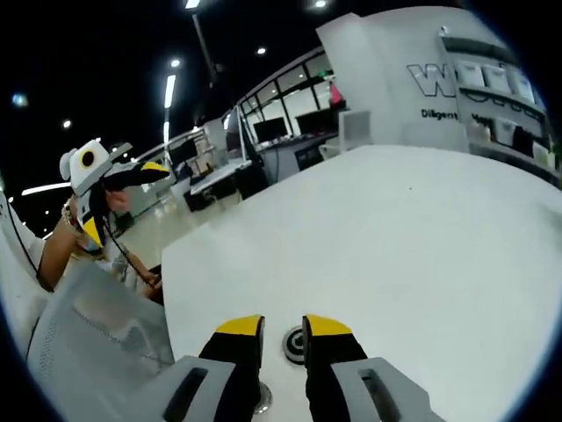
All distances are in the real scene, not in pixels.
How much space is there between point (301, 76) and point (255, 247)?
3.795 meters

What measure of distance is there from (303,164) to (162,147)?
15.273 feet

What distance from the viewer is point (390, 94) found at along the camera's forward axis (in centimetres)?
154.2

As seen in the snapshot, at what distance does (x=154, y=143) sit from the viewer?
4.131 metres

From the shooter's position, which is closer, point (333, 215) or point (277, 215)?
point (333, 215)

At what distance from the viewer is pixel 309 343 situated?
0.074 metres

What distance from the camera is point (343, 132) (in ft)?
4.688

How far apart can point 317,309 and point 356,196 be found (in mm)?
316

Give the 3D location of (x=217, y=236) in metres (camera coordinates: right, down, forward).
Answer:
(-0.172, 0.034, 0.462)

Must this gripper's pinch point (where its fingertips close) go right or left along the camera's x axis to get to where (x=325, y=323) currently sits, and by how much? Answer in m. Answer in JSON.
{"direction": "right", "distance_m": 0.019}

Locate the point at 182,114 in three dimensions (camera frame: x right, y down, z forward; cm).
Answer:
(-253.2, -273.6, 355.2)

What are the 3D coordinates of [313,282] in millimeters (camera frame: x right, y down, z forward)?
(42, 81, 246)

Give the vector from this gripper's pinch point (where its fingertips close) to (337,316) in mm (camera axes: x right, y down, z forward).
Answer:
(58, 44, 63)

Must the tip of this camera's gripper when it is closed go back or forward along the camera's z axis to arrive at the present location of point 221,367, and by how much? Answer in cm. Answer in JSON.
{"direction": "back", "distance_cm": 7.6}

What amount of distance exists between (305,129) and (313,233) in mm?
3316

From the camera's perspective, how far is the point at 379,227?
30.2 centimetres

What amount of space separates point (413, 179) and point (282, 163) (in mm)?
1845

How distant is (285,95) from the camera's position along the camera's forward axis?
330.4 cm

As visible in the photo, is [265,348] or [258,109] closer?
[265,348]

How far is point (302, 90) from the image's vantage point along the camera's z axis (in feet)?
9.718

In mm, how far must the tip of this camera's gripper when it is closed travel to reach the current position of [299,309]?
100

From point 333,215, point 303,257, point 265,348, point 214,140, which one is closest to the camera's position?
point 265,348

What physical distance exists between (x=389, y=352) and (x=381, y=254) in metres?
0.149

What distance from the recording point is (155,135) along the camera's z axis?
3725mm

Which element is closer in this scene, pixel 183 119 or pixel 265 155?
pixel 265 155

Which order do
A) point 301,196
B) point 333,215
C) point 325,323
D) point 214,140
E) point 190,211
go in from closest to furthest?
point 325,323
point 333,215
point 301,196
point 190,211
point 214,140

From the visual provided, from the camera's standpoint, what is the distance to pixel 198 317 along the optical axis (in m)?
0.238
